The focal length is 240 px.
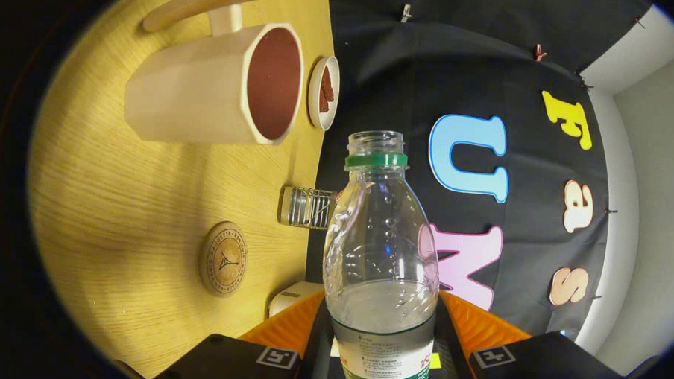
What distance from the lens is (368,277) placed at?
0.099 metres

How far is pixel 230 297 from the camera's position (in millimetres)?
281

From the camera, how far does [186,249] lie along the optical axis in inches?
8.45

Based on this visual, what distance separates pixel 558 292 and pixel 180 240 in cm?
116.4

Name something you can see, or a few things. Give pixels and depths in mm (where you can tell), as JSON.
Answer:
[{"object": "clear plastic bottle", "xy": [380, 263]}, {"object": "small white block", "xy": [294, 297]}, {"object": "light wooden table", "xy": [126, 211]}, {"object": "large cream faceted cup", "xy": [215, 86]}, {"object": "small white dish", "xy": [323, 92]}, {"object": "round wooden coaster", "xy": [223, 258], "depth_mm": 271}]

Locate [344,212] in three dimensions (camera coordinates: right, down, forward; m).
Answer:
(0.003, 0.012, 0.114)

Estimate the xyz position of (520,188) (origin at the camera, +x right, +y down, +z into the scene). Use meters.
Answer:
(0.617, -0.004, 0.663)

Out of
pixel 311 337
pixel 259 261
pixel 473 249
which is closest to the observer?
pixel 311 337

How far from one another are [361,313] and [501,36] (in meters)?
1.331

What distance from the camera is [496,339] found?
0.064 meters

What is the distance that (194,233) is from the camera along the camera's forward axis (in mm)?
232

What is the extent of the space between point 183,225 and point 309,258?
0.488m

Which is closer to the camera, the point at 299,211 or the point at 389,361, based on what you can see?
the point at 389,361

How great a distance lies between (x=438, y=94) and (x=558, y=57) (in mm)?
918

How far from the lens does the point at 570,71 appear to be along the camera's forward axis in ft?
2.447

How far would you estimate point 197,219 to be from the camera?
23.7 cm

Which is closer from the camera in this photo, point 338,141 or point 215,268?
point 215,268

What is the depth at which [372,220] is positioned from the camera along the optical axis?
10.5cm
